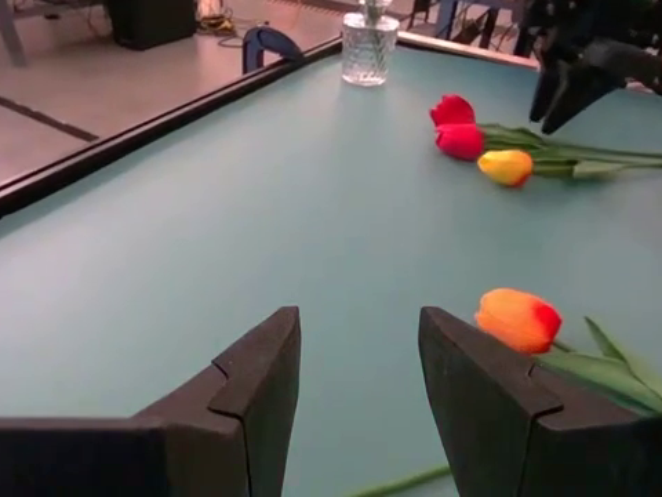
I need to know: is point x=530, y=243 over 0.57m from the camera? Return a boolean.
False

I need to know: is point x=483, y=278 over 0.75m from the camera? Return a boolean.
False

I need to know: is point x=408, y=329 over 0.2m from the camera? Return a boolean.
True

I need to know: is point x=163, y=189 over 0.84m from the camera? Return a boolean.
False

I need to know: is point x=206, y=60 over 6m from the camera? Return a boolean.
False

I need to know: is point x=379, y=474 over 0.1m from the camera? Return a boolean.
True

